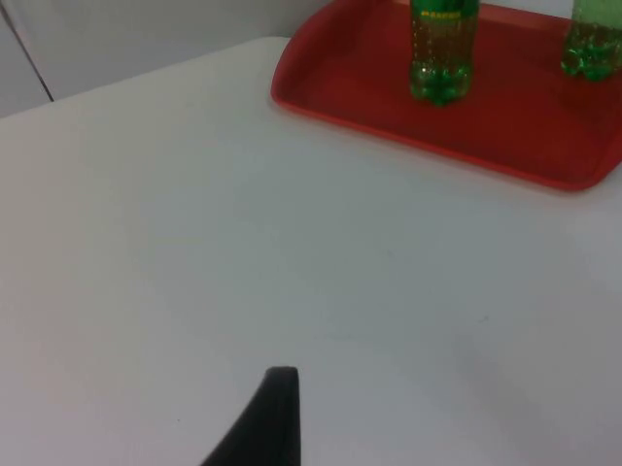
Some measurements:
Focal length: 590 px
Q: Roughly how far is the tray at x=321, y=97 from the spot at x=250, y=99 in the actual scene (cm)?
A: 8.1 centimetres.
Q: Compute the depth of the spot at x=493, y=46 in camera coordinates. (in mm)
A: 677 millimetres.
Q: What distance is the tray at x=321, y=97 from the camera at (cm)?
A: 65.2 centimetres.
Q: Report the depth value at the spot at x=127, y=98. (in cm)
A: 69.4 centimetres.
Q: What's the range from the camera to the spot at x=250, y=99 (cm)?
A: 66.7 centimetres.
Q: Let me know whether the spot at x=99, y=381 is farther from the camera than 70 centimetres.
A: No.
